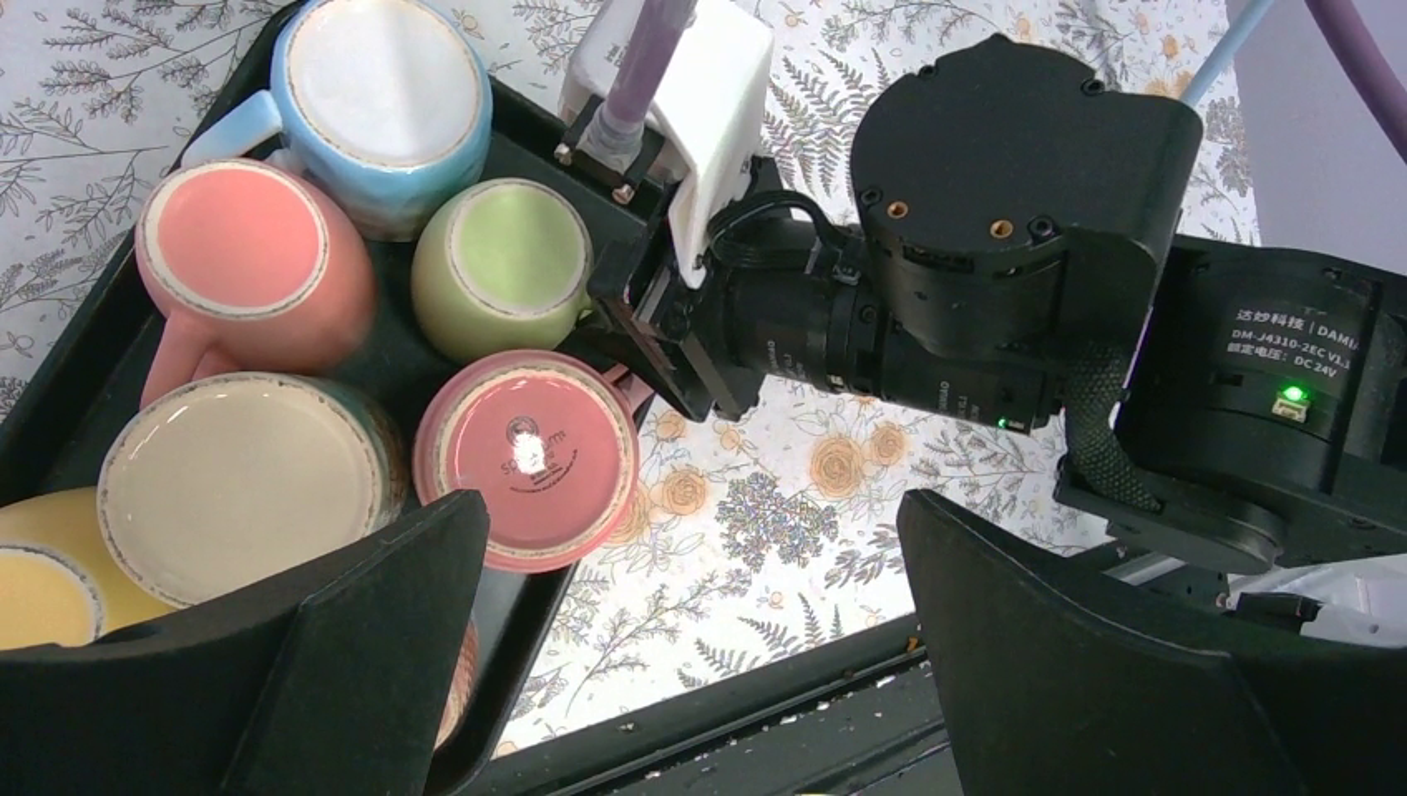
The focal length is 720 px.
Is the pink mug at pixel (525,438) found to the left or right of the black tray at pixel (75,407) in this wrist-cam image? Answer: Right
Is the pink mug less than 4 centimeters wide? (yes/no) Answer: No
